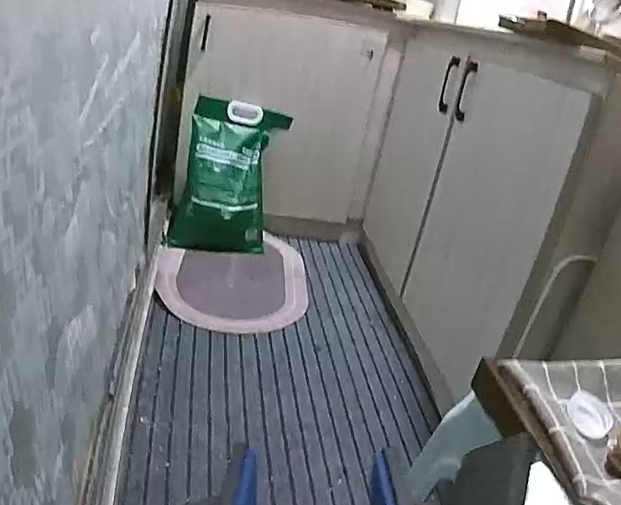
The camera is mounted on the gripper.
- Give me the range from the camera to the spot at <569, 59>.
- The distance from the camera to the spot at <569, 59> is 720 mm.
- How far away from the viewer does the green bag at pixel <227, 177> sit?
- The green bag at pixel <227, 177> appears at a camera distance of 1431 mm.
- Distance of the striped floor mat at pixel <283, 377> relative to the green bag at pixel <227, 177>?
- Between the green bag at pixel <227, 177> and the striped floor mat at pixel <283, 377>, the distance is 619 mm.
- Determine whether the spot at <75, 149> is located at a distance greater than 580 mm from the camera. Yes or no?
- no
